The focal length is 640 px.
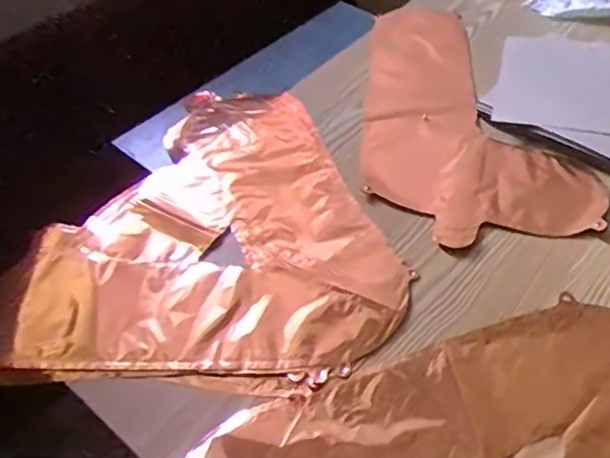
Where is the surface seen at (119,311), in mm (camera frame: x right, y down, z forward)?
(-169, 76, 623)

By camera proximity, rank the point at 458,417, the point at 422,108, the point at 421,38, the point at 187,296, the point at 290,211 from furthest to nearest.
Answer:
the point at 421,38, the point at 422,108, the point at 290,211, the point at 187,296, the point at 458,417

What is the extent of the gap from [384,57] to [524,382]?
489 mm

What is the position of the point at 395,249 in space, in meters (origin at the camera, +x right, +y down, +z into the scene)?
(0.089, 0.021, 0.630)

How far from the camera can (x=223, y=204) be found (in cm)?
72.1

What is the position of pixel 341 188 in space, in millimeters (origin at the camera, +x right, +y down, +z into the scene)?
(39, -44, 695)

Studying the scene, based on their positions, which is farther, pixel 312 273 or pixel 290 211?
pixel 290 211

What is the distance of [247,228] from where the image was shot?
66.7cm

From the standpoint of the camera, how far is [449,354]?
54.4cm

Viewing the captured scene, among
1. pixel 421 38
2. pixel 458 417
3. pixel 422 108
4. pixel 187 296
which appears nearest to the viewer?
pixel 458 417

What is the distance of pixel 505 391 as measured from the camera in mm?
513

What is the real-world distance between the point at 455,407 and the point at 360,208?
0.240m

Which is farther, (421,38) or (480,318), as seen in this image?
(421,38)

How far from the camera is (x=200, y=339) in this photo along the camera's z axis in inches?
23.21

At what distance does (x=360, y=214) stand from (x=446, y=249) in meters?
0.102

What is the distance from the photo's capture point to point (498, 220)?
2.074ft

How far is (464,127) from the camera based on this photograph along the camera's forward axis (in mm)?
743

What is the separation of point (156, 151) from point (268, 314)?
33.1 centimetres

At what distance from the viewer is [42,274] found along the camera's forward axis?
670mm

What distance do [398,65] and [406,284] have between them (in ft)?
1.190

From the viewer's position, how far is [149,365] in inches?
22.67

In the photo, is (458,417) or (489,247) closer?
(458,417)

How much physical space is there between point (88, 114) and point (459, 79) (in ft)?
1.560
